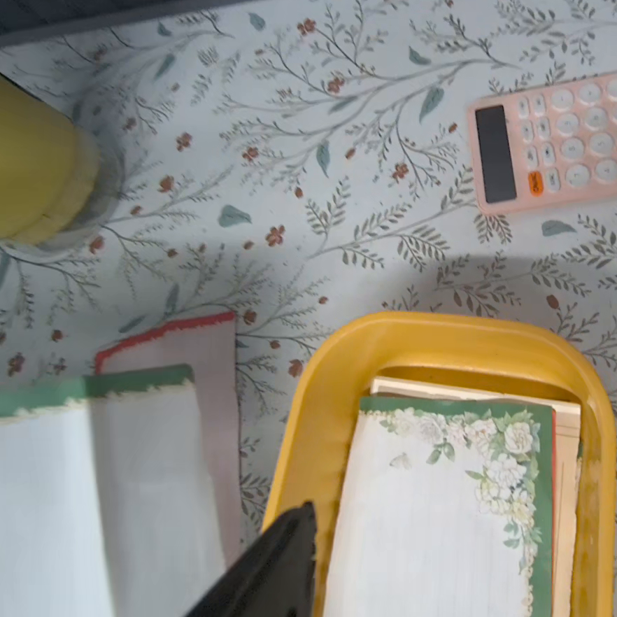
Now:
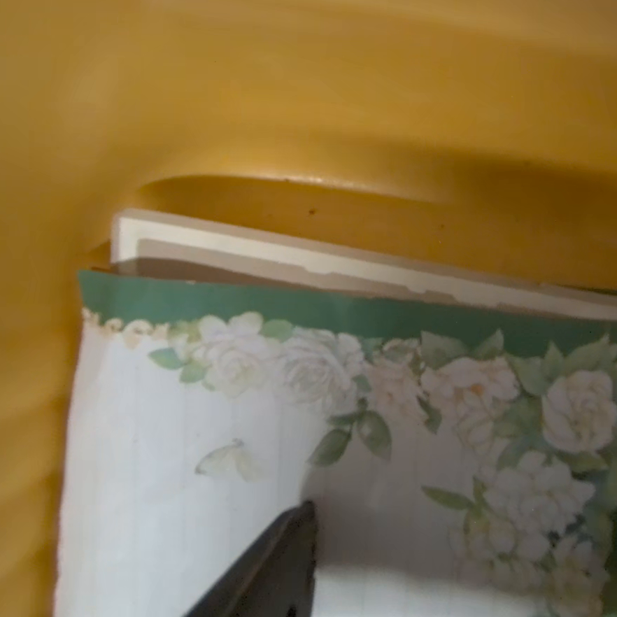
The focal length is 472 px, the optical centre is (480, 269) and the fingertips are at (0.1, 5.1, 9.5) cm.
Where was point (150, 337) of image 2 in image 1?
[380, 416]
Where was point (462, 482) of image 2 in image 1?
[479, 468]
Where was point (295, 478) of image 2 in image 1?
[421, 468]
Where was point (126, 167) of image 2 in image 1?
[376, 364]
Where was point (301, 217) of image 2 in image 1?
[427, 376]
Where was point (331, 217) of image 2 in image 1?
[437, 376]
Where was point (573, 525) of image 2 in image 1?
[519, 483]
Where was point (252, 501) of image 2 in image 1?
[407, 477]
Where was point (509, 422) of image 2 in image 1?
[494, 442]
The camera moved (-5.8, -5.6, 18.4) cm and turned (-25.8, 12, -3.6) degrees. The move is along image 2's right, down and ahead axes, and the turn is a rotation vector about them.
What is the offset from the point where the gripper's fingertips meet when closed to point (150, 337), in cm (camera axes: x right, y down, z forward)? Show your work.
In image 1: (380, 416)
Lens distortion: small, but non-square pixels can throw off triangulation
Depth by eye ≈ 8.9 cm
Right of the camera = (x - centre x) · depth / focal length = (150 - 480) · 8.9 / 472 = -6.2 cm
Down from the camera = (y - centre y) · depth / focal length = (337 - 269) · 8.9 / 472 = 1.3 cm
Offset = (right, down, depth) - fingertips = (-6.2, 1.3, 8.9) - (0.1, 5.1, 9.5) = (-6.3, -3.8, -0.6) cm
Between the fingers? no
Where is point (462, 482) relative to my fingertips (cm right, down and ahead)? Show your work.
In image 1: (479, 468)
Lens distortion: small, but non-square pixels can throw off triangulation
Depth by eye ≈ 9.3 cm
Right of the camera ≈ -0.3 cm
Down from the camera ≈ 4.0 cm
Offset = (right, down, depth) - fingertips = (-0.3, 4.0, 9.3) - (0.1, 5.1, 9.5) = (-0.4, -1.1, -0.2) cm
Between the fingers? maybe
